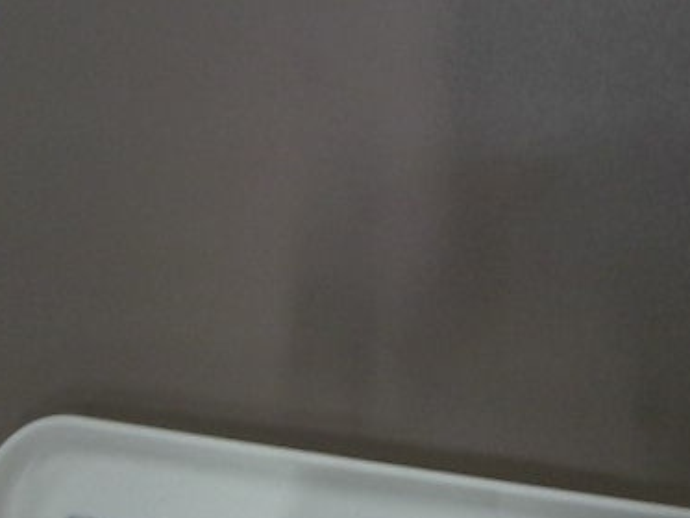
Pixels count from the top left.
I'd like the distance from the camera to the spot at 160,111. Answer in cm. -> 34.9 cm
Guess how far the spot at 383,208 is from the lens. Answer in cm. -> 31.4 cm
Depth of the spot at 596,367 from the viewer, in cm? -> 28.5 cm
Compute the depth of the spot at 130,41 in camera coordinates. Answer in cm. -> 35.9 cm
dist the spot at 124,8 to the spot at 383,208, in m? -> 0.145 m
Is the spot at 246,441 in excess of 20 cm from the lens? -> Yes
